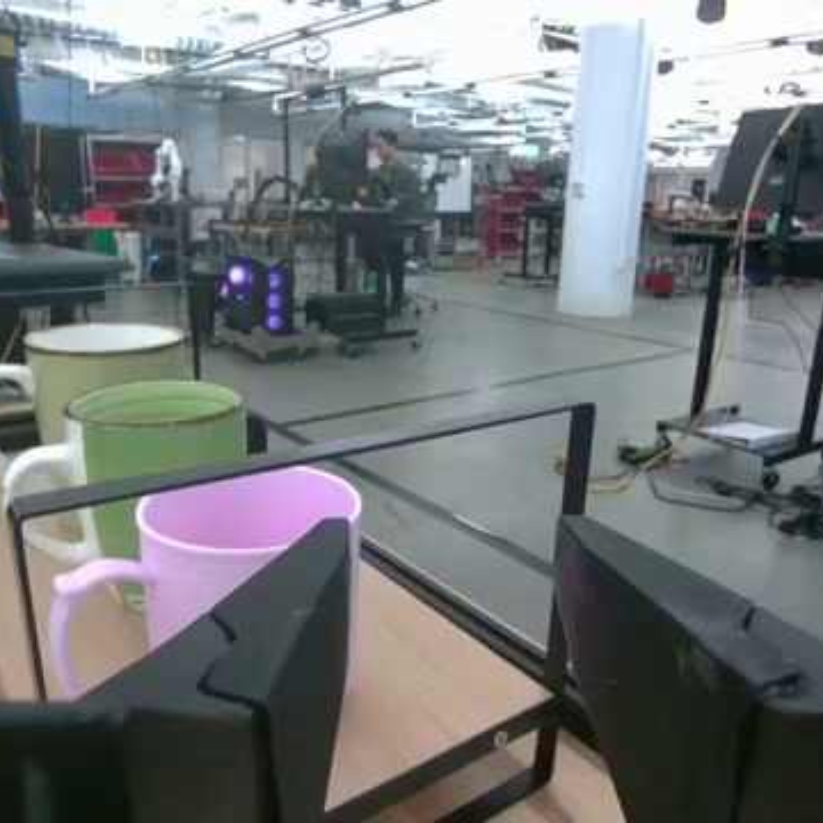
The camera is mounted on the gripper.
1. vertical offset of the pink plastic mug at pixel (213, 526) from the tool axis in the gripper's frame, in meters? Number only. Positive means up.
-0.092
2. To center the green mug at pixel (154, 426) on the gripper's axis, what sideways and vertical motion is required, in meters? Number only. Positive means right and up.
(-0.114, -0.067)
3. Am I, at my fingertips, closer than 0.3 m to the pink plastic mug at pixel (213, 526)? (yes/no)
Yes.
